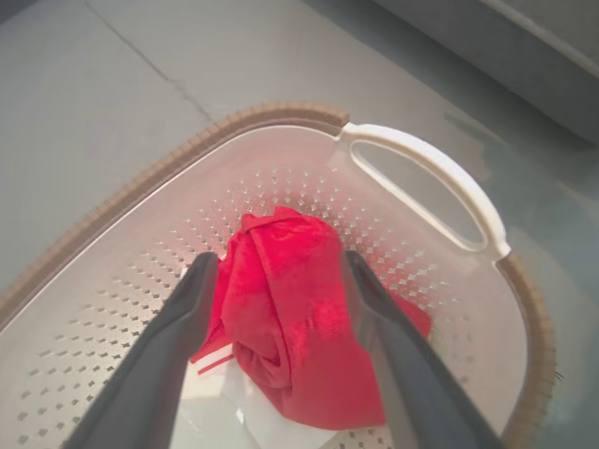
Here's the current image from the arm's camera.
Q1. Report the depth value at the basket at x=147, y=181.
A1. about 147 mm

Q2. Along the viewing direction, how far away is pixel x=506, y=315?
A2. about 147 mm

Q3. Depth reading at pixel x=199, y=111?
A3. about 362 mm

Q4. How far into the scene is pixel x=174, y=36, counting from the camera?
A4. about 398 mm

Q5. which one closer to camera, pixel x=566, y=305 or pixel x=152, y=237?
A5. pixel x=152, y=237

Q6. What distance is there between the basket at x=147, y=181 and pixel x=199, y=111?
A6. about 248 mm

